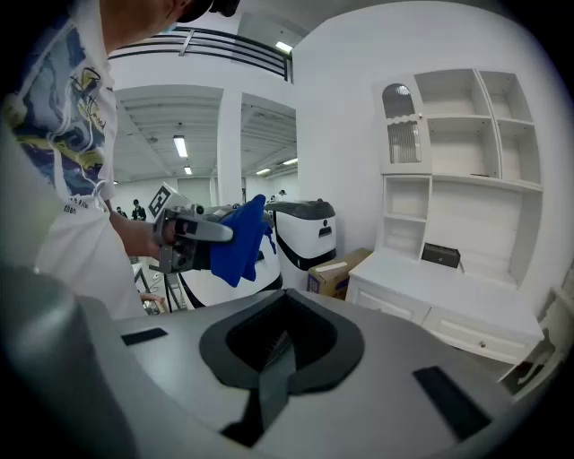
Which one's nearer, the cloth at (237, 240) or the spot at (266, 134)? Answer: cloth at (237, 240)
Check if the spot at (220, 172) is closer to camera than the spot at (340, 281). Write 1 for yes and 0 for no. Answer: 0
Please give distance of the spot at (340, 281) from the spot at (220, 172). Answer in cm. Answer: 140.7
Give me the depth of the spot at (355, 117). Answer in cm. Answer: 97.3
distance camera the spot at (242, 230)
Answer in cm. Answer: 19.7
